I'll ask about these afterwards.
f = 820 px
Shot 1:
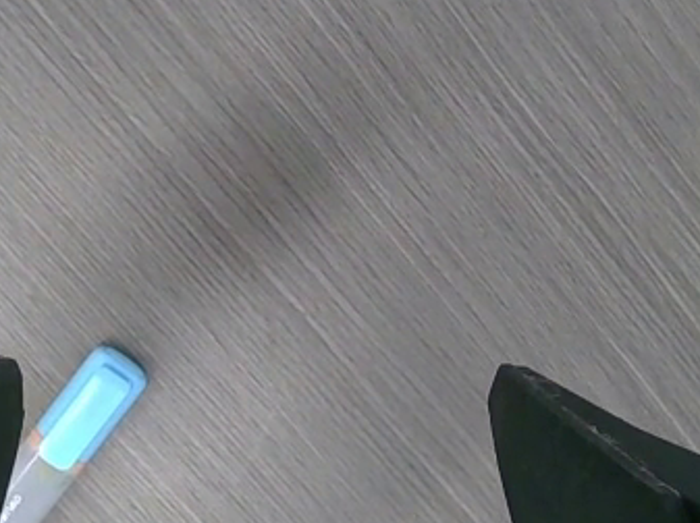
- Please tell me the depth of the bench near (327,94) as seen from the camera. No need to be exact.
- 31 cm
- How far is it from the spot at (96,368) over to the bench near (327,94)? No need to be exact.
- 13 cm
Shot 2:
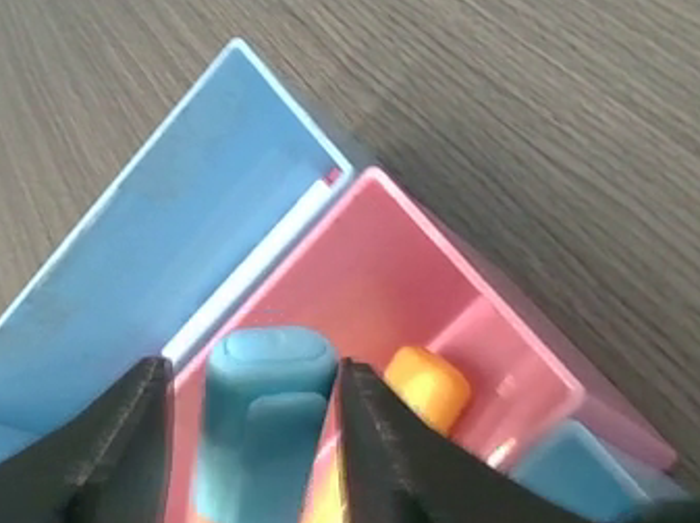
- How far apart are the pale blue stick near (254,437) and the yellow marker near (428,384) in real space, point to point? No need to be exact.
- 9 cm
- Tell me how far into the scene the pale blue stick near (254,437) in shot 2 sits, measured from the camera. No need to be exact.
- 14 cm
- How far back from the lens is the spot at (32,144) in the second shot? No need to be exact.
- 42 cm
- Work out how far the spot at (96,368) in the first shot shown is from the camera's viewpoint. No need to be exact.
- 29 cm
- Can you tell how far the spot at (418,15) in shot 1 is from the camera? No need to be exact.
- 31 cm
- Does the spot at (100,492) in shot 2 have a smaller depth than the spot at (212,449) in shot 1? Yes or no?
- Yes
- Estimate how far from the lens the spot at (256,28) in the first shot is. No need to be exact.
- 30 cm
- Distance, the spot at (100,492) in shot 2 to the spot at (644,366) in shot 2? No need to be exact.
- 16 cm
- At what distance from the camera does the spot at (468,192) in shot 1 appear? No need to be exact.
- 32 cm
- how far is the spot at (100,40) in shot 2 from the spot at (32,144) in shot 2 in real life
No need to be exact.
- 7 cm
